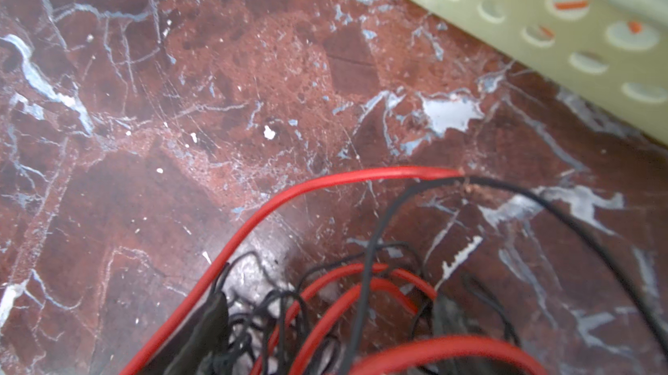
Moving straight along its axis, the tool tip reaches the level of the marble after 8.9 cm.
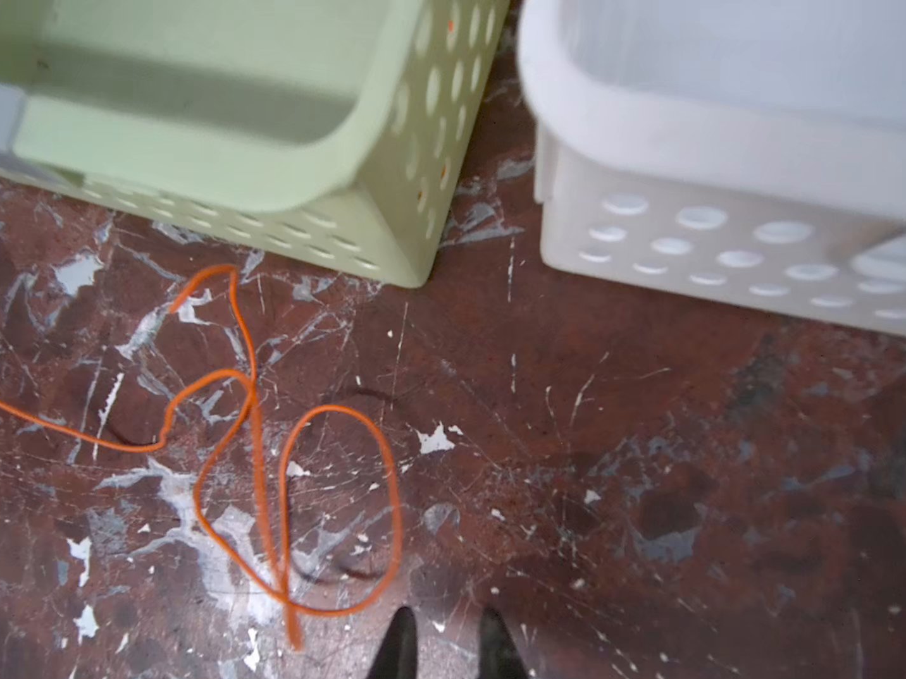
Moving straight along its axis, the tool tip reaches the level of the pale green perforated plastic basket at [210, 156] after 1.4 cm.
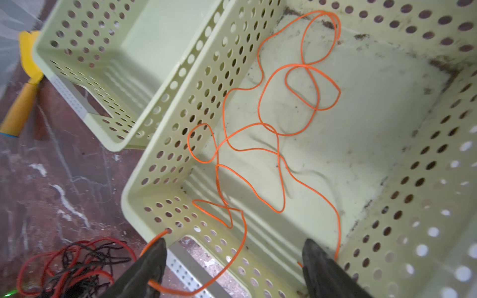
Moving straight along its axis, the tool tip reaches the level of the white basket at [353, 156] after 9.4 cm.
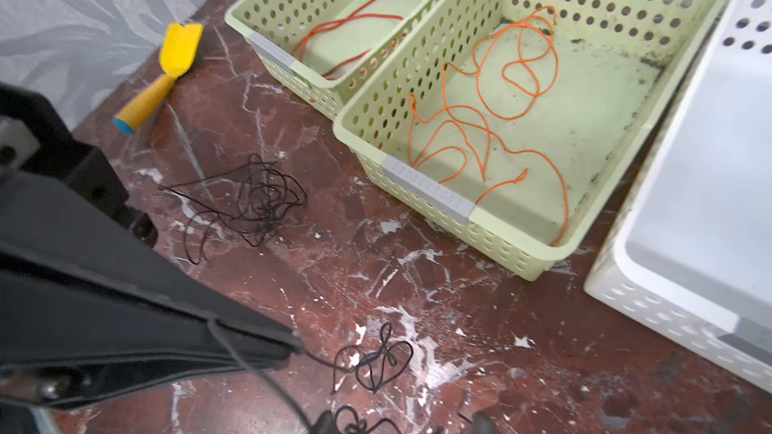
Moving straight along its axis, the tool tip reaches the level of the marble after 7.6 cm.
